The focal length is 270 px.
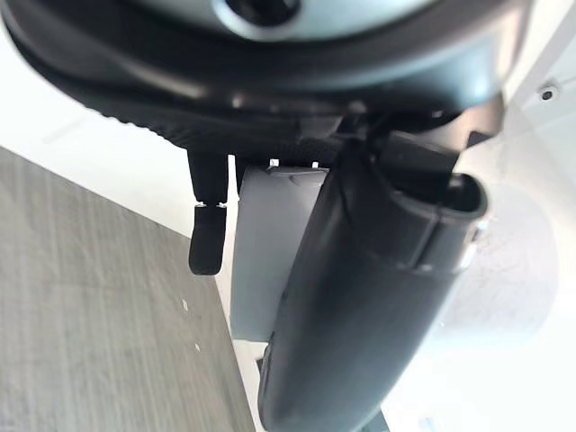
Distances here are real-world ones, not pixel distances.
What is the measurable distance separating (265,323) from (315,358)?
2.9cm

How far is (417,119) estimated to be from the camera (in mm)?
51

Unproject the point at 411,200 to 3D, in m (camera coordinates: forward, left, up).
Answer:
(0.049, -0.020, 0.005)

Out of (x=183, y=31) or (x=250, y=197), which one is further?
(x=250, y=197)

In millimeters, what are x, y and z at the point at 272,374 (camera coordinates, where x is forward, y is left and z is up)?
(83, 9, -45)

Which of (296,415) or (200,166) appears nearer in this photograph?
(296,415)

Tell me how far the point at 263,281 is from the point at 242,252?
1.2cm

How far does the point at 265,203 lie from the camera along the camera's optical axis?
0.308ft

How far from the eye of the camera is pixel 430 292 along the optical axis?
56mm

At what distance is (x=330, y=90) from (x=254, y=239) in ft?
0.185

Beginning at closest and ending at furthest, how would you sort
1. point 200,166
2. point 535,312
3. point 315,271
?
point 315,271 → point 535,312 → point 200,166

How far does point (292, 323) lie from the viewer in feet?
0.233

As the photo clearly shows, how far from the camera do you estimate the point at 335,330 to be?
2.50 inches

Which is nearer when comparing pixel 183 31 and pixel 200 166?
pixel 183 31

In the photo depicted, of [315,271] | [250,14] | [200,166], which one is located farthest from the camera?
[200,166]

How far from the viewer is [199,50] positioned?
0.139 ft

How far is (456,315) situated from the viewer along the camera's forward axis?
0.091 m

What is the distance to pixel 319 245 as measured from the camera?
6.1 centimetres

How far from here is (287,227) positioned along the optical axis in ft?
0.297

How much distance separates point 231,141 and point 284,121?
0.078 feet

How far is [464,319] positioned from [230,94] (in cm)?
9.6

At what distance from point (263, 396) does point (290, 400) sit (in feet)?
0.053

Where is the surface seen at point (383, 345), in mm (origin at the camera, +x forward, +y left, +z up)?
(63, -19, -27)
